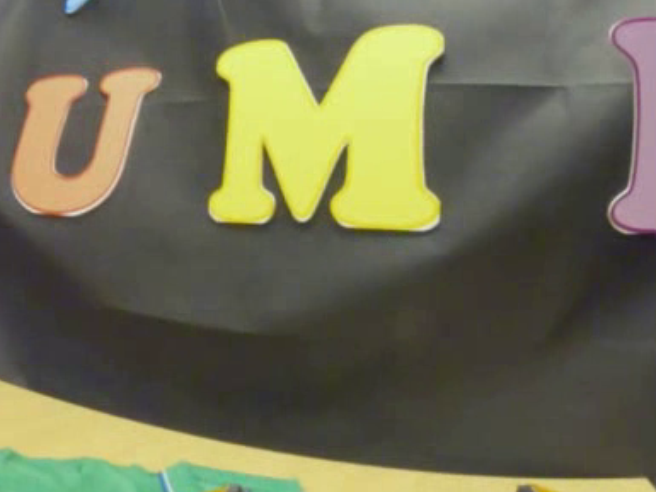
Could you tell me how far apart pixel x=460, y=392 and pixel x=455, y=261 really are? Round it. Answer in a sentence.
=> The real-world distance between pixel x=460, y=392 and pixel x=455, y=261 is approximately 8 inches.
Find the distance between pixel x=237, y=22 and pixel x=396, y=477. Round it. Answer in a sentence.
=> The 3D distance between pixel x=237, y=22 and pixel x=396, y=477 comes to 32 inches.
Pixel x=237, y=22 — depth? Round it. Answer in a sentence.
=> The photo places pixel x=237, y=22 at a depth of 32 inches.
Distance of pixel x=87, y=441 relative to pixel x=464, y=99? Round it. Answer in a sentence.
=> Pixel x=464, y=99 and pixel x=87, y=441 sit about 29 inches from each other.
Estimate depth: pixel x=464, y=99. Round it. Answer in a sentence.
=> Measured from the camera, pixel x=464, y=99 is 26 inches away.
